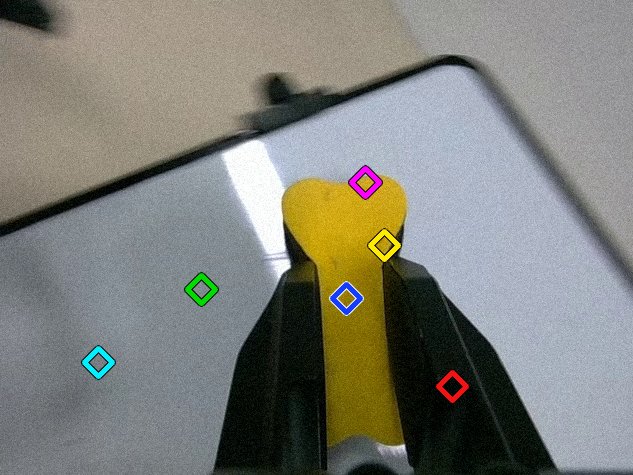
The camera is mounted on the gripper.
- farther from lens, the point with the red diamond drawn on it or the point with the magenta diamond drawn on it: point with the magenta diamond drawn on it
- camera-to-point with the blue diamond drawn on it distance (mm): 96
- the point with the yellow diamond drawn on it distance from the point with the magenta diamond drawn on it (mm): 19
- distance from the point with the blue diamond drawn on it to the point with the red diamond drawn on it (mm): 38
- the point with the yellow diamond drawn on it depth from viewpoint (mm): 102
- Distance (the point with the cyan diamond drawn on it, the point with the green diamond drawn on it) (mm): 35
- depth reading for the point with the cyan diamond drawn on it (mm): 111
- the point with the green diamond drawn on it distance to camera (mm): 121
